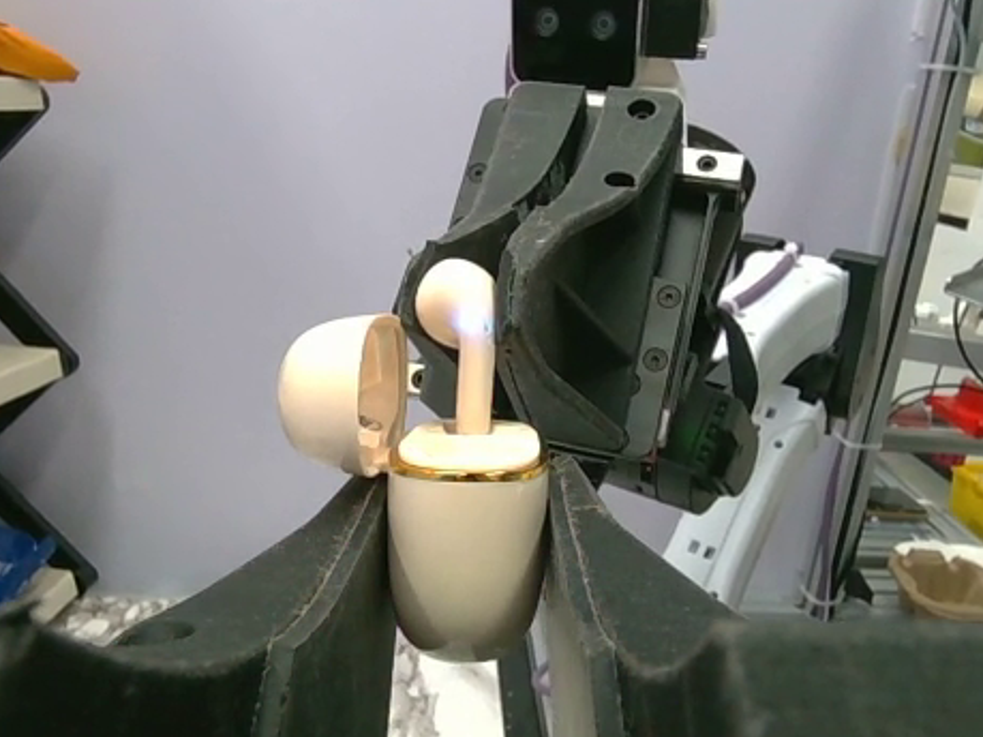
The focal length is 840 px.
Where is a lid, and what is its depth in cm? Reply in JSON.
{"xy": [343, 373], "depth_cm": 11.5}
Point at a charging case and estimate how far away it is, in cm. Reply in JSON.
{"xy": [467, 495], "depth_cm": 11.7}
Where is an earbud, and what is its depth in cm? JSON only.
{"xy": [452, 303], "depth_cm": 14.5}
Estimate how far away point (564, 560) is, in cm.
9.5
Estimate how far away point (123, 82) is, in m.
0.665
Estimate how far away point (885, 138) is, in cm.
71.3
